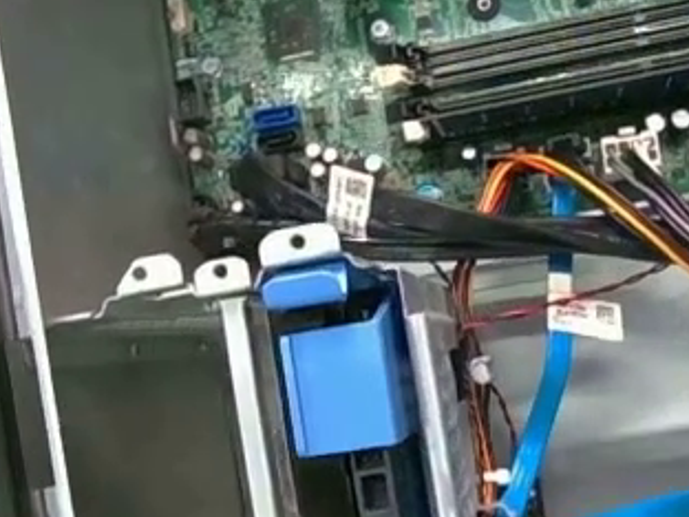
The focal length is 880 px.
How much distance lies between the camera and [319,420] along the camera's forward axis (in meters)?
0.183

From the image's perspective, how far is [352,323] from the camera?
7.54 inches

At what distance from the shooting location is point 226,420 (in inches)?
13.49

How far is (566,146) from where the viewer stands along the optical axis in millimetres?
288

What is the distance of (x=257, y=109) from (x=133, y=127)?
5.6 cm

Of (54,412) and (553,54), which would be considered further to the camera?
(553,54)

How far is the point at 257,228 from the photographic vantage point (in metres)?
0.284

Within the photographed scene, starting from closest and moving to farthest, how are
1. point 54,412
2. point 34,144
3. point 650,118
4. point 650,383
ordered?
point 54,412 → point 34,144 → point 650,118 → point 650,383

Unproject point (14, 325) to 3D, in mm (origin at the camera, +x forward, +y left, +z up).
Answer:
(189, 69, -14)

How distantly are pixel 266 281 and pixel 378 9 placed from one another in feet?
0.582

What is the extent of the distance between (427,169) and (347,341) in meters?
0.153

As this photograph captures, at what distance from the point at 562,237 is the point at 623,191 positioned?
0.096ft

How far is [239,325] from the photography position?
7.58 inches

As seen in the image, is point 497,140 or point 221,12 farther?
point 221,12

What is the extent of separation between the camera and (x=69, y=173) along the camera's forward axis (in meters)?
0.251

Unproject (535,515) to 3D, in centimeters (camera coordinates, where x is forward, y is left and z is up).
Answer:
(27.6, -6.2, -8.4)

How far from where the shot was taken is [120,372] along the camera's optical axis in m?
0.264

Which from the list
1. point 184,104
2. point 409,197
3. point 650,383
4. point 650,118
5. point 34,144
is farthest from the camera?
point 184,104

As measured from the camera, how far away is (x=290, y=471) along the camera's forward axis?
18.9 cm

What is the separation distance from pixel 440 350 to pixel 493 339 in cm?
11.9

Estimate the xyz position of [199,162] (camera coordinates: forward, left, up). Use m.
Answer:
(0.338, 0.053, 0.035)

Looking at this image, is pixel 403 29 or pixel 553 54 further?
pixel 403 29
